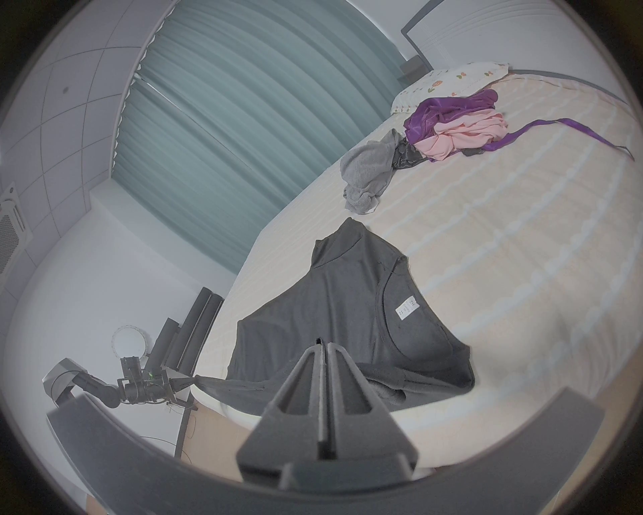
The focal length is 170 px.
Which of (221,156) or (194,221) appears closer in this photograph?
(221,156)

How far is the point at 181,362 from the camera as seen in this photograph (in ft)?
4.999

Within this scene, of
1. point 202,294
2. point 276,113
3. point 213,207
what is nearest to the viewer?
point 276,113

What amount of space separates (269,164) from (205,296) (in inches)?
76.93

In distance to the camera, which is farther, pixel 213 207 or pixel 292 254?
pixel 213 207

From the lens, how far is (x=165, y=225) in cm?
202.7

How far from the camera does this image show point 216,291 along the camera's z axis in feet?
7.657

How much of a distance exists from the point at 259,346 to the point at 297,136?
1.595 metres

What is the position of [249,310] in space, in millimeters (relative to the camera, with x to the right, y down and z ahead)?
(-281, 208, 635)

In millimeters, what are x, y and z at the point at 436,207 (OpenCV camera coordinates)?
(214, -93, 279)

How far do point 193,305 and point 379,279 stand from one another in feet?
8.451

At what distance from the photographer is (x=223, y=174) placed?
1579 millimetres

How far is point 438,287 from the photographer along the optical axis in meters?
0.202

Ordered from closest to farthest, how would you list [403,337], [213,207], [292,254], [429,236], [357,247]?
[403,337] → [429,236] → [357,247] → [292,254] → [213,207]

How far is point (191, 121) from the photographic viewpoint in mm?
1176

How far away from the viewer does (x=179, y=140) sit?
127.7 cm

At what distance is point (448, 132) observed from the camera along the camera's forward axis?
0.953 ft

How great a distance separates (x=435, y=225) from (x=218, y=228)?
2.371 meters

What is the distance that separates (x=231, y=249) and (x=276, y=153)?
145.6cm

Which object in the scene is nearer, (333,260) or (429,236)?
(429,236)

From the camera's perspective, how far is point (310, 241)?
0.601 metres

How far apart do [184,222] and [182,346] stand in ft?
5.305

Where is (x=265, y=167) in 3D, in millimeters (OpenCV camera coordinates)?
(-547, -877, 1540)
